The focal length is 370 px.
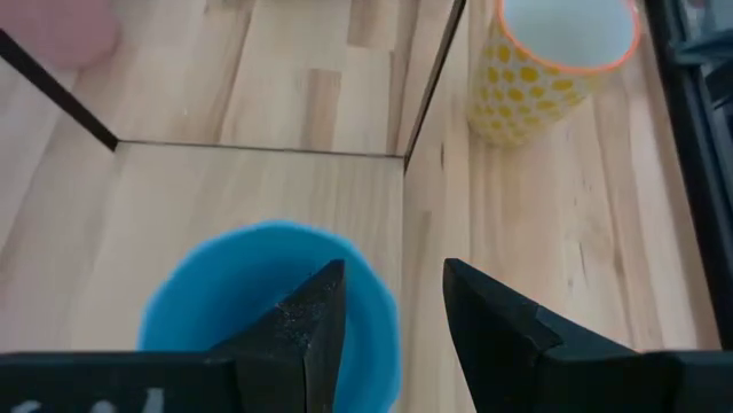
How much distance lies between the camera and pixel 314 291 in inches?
3.21

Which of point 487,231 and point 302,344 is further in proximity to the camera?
point 487,231

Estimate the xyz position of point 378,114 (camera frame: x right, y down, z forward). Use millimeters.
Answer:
(14, -80, 319)

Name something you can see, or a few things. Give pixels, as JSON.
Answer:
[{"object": "blue mug", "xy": [235, 285]}]

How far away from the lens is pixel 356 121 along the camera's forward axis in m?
0.316

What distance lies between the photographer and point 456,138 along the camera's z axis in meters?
0.313

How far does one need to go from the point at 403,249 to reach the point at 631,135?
228 mm

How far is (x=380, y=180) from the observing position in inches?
9.77

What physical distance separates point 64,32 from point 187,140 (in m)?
0.125

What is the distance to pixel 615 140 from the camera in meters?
0.318

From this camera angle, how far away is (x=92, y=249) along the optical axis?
22.7 cm

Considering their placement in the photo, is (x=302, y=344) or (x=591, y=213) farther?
(x=591, y=213)

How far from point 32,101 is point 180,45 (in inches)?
5.14

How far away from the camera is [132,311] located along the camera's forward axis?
0.707ft

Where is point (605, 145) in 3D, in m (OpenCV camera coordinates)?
(0.209, -0.054, 0.316)

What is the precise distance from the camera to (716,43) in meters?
0.318

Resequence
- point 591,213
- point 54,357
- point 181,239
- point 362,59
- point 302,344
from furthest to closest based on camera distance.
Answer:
point 362,59 → point 591,213 → point 181,239 → point 302,344 → point 54,357

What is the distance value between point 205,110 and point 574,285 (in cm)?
32.6
